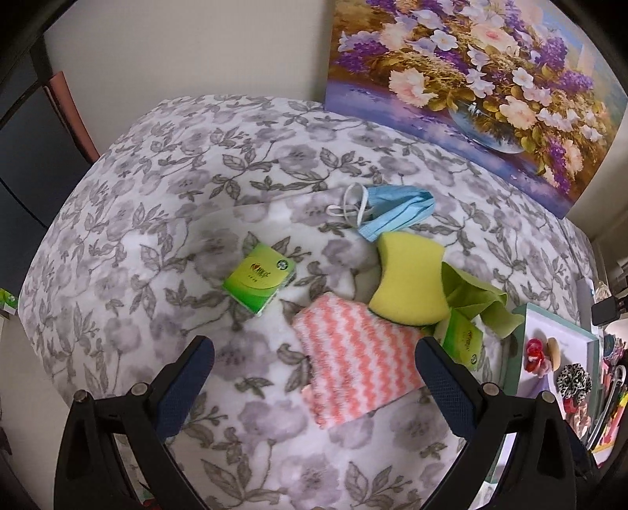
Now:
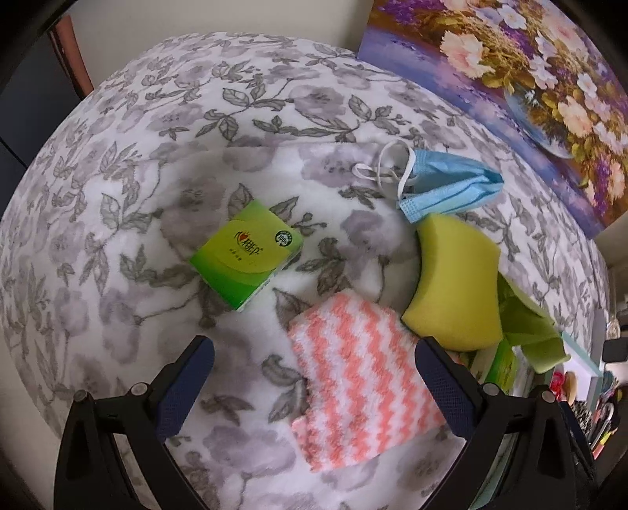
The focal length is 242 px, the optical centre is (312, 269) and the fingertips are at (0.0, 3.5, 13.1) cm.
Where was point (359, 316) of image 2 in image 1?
[336, 308]
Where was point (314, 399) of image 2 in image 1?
[315, 369]
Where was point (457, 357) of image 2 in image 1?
[418, 332]
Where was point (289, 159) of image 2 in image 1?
[280, 210]
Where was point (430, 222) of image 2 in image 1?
[383, 239]
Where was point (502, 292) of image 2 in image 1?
[453, 281]
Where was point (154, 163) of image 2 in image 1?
[181, 221]
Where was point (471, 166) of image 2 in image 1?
[408, 191]
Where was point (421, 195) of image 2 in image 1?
[373, 221]
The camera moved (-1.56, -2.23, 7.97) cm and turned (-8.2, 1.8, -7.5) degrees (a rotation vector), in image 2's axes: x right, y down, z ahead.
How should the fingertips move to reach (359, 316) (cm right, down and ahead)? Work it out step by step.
Match in image 1: (336, 308)
Lens distortion: small
With the camera's turn undone = (336, 308) rotated by (8.2, -1.8, 7.5) degrees = (325, 275)
Shift in y = 275 - 316 = -41 px
Pixels from centre = 275 - 269 = 6 px
Depth = (focal length * move down - pixels from centre * move ahead) / shift = (242 * (-2.23) - 6 * 7.97) / (-41) = (-539.66 - 47.82) / (-41) = -587.48 / (-41) = 14.3 cm
Right of the camera = (x - centre x) * depth / focal length = (359 - 312) * 14.3 / 242 = 2.8 cm
Down from the camera = (y - centre y) * depth / focal length = (316 - 269) * 14.3 / 242 = 2.8 cm
Offset = (right, down, depth) - fingertips = (2.8, 2.8, 14.3) - (0.0, 3.5, 13.1) = (2.8, -0.7, 1.2) cm
Between the fingers? maybe
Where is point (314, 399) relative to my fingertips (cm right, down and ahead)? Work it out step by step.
Match in image 1: (315, 369)
Lens distortion: too large to triangulate
Depth by eye ~ 13.6 cm
Right of the camera ~ 0.1 cm
Down from the camera ~ 8.2 cm
Offset = (right, down, depth) - fingertips = (0.1, 8.2, 13.6) - (0.0, 3.5, 13.1) = (0.1, 4.7, 0.5) cm
Between the fingers? no
